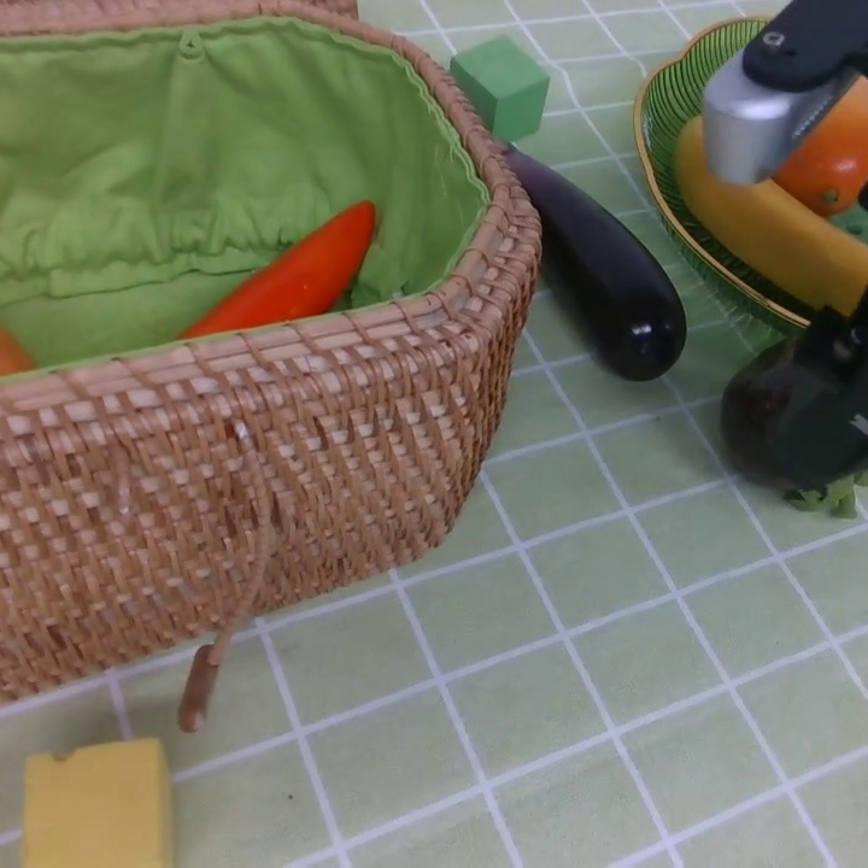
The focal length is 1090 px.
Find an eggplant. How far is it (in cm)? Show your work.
Location: (599, 271)
Opposite edges: (556, 274), (631, 232)
Apparent size = sqrt((631 - 556)^2 + (274 - 232)^2) = 86 px
Physical size ≈ 3.7 cm
Depth = focal length * physical size / apparent size = 1090 * 3.7 / 86 = 46.9 cm
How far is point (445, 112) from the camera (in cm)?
35.8
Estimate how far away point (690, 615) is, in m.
0.41
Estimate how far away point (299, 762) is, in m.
0.35
